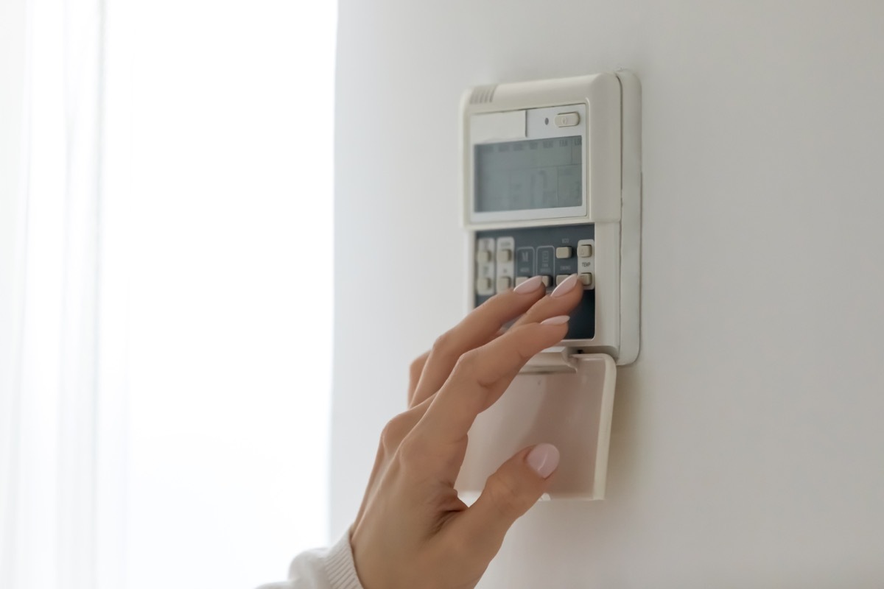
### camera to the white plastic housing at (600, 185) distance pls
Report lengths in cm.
The depth is 57.4 cm.

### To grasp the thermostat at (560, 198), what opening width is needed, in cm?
About 7.7 cm, judging by the image.

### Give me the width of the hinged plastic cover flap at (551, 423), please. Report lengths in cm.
Just about 7.8 cm.

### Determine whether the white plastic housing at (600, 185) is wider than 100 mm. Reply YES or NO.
NO.

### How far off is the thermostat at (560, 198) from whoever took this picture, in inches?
22.9 in or so.

